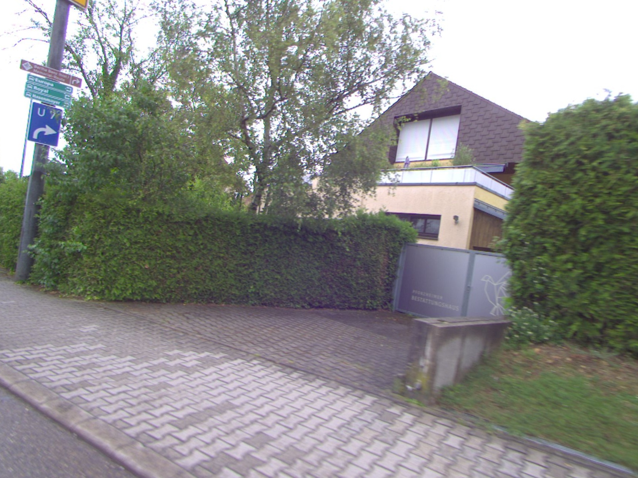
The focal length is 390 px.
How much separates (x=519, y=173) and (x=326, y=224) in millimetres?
4404

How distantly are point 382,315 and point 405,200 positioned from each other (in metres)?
5.04

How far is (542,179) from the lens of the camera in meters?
4.54

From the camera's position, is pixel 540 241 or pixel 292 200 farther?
pixel 292 200

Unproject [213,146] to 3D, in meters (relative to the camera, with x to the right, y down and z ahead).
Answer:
(-2.01, -1.71, 7.73)

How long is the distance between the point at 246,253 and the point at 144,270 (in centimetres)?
192

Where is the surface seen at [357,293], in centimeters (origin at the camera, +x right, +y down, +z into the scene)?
(97, 131, 969)

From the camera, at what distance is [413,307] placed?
1011 cm

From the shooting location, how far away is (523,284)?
4.87m

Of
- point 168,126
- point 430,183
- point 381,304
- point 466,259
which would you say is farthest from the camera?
point 430,183

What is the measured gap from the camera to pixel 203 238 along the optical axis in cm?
780

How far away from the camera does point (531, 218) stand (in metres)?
4.67

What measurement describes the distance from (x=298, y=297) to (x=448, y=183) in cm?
664

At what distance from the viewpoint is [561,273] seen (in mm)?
4391

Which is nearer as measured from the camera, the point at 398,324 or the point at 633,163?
the point at 633,163

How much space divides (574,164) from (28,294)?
858cm

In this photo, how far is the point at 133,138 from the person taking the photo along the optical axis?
7.46m

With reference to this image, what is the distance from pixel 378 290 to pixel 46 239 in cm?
719

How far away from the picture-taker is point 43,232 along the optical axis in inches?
296

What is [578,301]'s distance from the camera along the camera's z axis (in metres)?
4.30

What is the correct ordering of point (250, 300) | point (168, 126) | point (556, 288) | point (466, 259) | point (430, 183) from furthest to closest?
1. point (430, 183)
2. point (466, 259)
3. point (250, 300)
4. point (168, 126)
5. point (556, 288)

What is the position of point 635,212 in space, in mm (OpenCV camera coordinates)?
(3192, -257, 3817)

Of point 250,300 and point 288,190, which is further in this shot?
point 250,300
